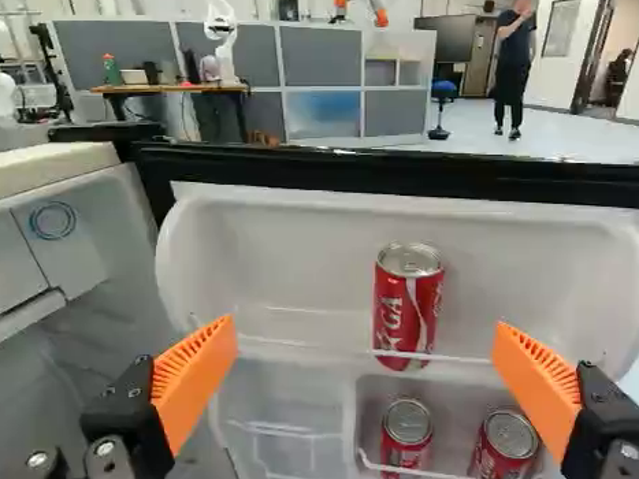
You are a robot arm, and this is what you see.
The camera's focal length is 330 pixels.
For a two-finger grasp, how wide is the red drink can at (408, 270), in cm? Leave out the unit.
5.2

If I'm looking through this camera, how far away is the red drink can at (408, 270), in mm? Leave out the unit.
249

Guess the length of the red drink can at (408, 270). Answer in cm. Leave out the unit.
9.1

